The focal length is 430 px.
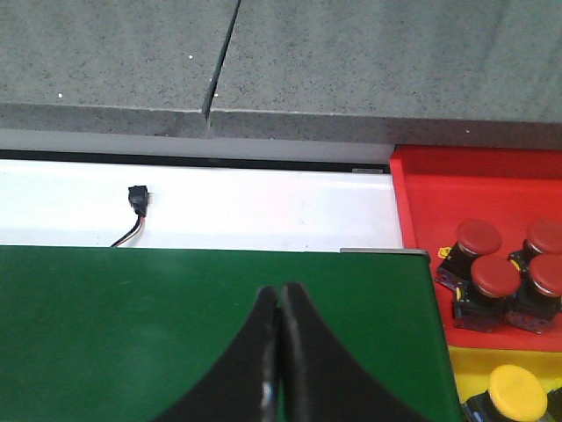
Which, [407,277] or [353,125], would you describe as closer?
[407,277]

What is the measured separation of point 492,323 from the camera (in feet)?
1.244

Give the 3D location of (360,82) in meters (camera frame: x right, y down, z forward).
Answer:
(0.090, -0.141, 0.509)

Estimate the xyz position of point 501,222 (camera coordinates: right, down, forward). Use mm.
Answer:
(243, 23, 484)

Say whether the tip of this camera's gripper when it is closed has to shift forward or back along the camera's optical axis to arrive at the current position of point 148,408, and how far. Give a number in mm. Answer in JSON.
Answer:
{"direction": "forward", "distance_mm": 178}

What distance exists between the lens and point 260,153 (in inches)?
21.27

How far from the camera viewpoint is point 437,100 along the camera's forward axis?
482mm

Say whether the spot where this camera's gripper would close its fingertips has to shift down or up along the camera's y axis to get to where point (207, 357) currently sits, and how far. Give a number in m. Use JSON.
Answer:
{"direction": "down", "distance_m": 0.083}

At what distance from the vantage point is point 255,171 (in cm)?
54.5

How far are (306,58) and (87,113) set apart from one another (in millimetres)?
269

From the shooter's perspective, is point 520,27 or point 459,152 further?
point 520,27

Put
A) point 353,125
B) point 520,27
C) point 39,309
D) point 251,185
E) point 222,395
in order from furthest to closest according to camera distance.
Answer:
point 520,27
point 251,185
point 353,125
point 39,309
point 222,395

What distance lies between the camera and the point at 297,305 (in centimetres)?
9.9

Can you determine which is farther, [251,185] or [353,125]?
[251,185]

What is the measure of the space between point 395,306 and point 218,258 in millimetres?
153

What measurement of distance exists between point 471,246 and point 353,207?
0.158 m

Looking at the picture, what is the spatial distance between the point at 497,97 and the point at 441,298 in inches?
9.37

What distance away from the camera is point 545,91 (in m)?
0.493

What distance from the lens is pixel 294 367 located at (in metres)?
0.078

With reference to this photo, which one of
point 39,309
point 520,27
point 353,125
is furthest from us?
point 520,27

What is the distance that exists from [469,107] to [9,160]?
1.839 feet

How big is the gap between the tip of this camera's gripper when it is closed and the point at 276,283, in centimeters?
24.3

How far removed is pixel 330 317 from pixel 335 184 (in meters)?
0.225

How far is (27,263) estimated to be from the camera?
0.372 meters

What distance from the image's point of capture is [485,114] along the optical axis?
0.464 m

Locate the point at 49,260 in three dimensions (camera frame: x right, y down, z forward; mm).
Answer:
(-202, 51, 374)

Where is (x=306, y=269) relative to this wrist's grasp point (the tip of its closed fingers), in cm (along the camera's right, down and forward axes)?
(1.9, 2.6, 24.9)
